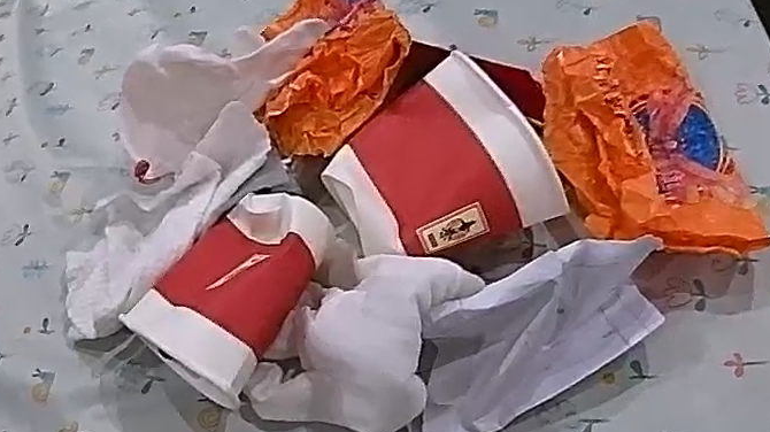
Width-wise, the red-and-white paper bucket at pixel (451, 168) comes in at 8 cm.
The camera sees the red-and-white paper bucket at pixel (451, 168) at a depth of 29 cm.
